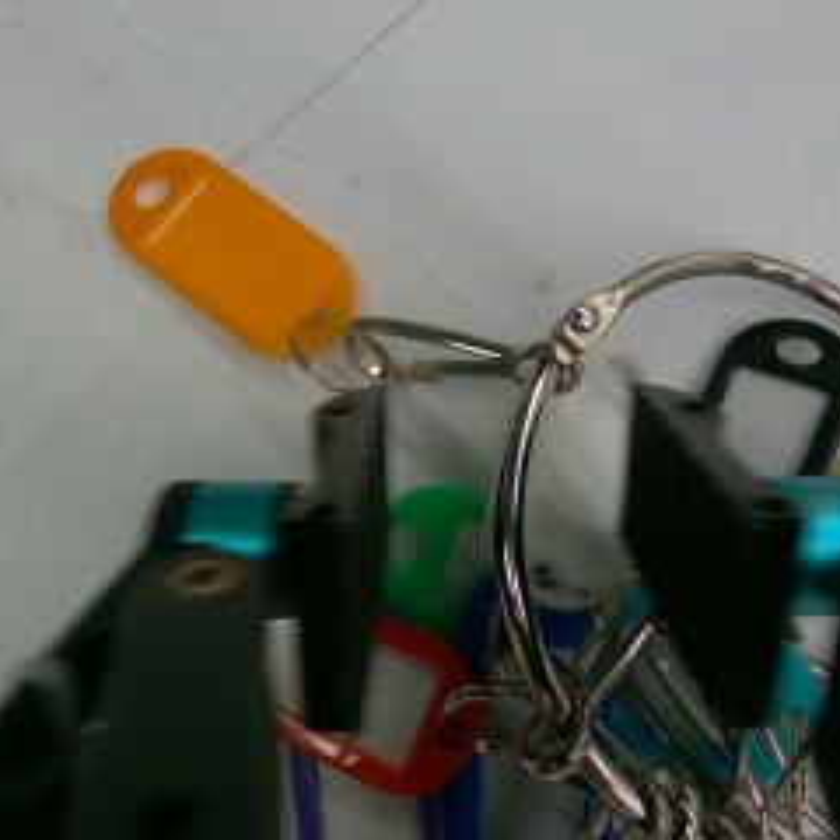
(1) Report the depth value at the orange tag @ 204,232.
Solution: 12.8 centimetres
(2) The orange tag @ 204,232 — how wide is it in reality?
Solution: 2.1 centimetres
